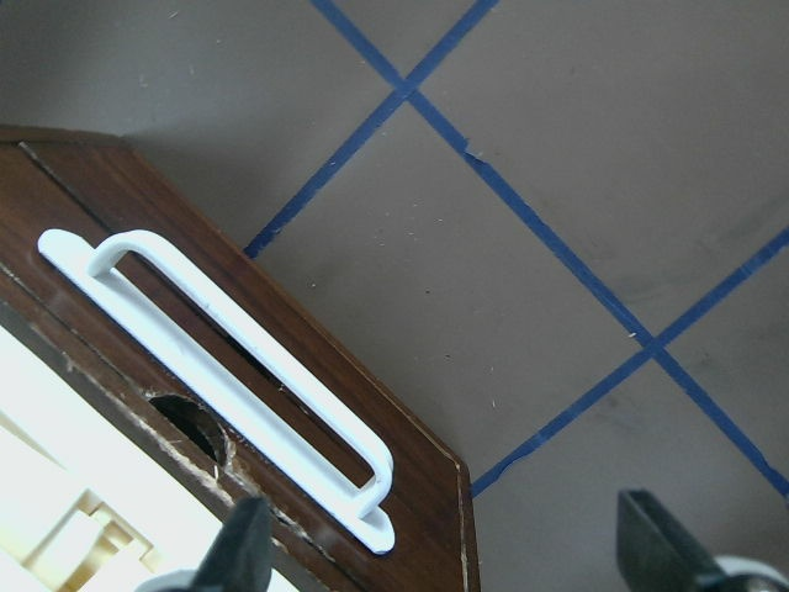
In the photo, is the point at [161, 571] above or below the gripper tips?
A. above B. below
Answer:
B. below
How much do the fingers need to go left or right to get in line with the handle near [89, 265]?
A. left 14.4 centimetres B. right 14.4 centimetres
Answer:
A. left 14.4 centimetres
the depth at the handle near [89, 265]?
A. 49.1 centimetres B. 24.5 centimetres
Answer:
B. 24.5 centimetres
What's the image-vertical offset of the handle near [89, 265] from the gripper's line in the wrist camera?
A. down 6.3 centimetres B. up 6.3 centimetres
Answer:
B. up 6.3 centimetres
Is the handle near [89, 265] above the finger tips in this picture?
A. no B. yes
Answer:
B. yes
